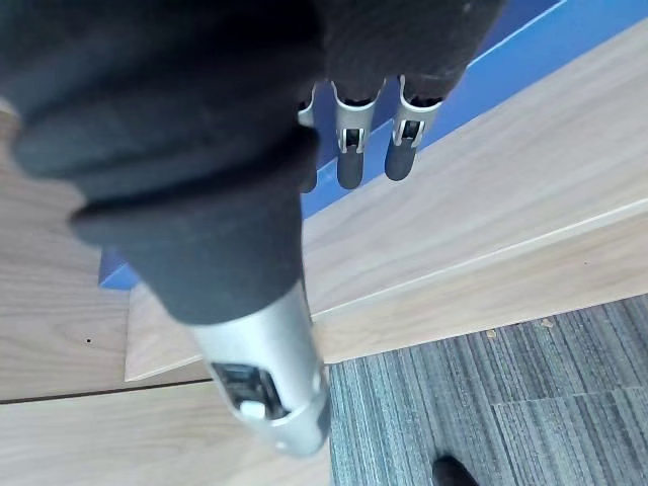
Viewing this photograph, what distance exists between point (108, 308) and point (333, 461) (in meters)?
0.60

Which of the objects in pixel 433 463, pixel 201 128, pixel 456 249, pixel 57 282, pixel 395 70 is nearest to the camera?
pixel 201 128

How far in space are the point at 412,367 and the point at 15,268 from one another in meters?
0.66

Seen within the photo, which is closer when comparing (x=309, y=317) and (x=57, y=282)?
(x=309, y=317)

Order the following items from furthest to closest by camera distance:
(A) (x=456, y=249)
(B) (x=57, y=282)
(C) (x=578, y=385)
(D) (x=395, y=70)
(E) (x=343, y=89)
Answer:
(C) (x=578, y=385) → (B) (x=57, y=282) → (A) (x=456, y=249) → (E) (x=343, y=89) → (D) (x=395, y=70)

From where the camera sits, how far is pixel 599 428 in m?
0.44

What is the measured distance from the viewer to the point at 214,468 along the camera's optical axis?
0.47 m

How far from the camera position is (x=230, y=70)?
4.0 centimetres

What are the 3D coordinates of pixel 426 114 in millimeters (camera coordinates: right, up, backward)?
(44, 54, -120)

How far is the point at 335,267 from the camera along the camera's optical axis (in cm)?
19.9

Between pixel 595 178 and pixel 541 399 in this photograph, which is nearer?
pixel 595 178

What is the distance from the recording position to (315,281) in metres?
0.21

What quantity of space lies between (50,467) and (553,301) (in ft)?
2.25

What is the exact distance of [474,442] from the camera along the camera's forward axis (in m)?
0.54

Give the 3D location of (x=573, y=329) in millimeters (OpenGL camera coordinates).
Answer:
(405, -118, -478)

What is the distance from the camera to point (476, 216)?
145 mm

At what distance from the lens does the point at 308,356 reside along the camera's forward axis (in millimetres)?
63

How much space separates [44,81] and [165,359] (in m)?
0.36

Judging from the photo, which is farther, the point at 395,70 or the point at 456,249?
the point at 456,249

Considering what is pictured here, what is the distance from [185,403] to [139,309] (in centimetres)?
16.1

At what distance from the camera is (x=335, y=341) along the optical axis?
69.4cm

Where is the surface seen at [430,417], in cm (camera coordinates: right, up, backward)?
(22.5, -31.6, -59.5)

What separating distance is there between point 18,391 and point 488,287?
642mm
